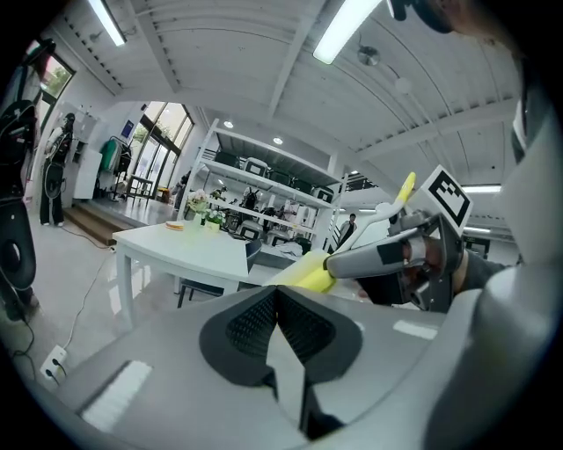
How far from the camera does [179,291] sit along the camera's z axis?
1.08 meters

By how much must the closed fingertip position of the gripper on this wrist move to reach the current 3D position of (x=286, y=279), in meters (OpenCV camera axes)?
(0.000, 0.010, 0.029)

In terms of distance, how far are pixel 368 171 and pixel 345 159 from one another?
72.0 cm

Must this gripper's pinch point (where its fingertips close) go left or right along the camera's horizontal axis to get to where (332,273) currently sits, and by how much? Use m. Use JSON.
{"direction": "right", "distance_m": 0.047}

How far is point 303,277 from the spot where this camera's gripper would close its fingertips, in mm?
31

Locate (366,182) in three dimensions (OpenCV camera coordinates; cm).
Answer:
(337.6, -157.5, 445.8)

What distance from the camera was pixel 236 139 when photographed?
4.988 feet

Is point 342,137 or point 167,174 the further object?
point 167,174

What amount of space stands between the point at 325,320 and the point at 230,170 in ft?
5.42

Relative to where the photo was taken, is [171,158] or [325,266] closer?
[325,266]

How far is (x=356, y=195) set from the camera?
4.69 m

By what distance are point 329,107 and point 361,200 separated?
383.9 centimetres

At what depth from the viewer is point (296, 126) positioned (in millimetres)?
2133

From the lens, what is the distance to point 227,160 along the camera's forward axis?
1497mm

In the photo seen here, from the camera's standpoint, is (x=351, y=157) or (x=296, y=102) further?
(x=351, y=157)

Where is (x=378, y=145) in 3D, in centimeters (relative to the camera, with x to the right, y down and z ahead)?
(183.5, -143.2, 188.9)

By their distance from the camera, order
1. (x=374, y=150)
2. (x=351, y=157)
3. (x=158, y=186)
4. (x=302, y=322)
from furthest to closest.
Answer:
(x=158, y=186)
(x=351, y=157)
(x=374, y=150)
(x=302, y=322)

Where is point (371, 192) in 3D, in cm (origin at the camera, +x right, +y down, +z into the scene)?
(329.0, -107.2, 408.4)

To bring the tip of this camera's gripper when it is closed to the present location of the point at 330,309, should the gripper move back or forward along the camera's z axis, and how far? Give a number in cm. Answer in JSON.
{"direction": "back", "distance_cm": 4.3}

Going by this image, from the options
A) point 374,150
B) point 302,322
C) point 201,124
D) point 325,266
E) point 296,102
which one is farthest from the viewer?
point 201,124

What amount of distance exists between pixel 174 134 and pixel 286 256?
6808mm

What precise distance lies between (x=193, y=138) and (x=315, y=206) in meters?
6.93

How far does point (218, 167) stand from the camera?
4.641 ft

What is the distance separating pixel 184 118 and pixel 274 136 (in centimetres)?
471.9

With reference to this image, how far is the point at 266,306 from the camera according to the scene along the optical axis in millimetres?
89

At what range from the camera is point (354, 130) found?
6.252 feet

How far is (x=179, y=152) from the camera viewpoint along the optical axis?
4966mm
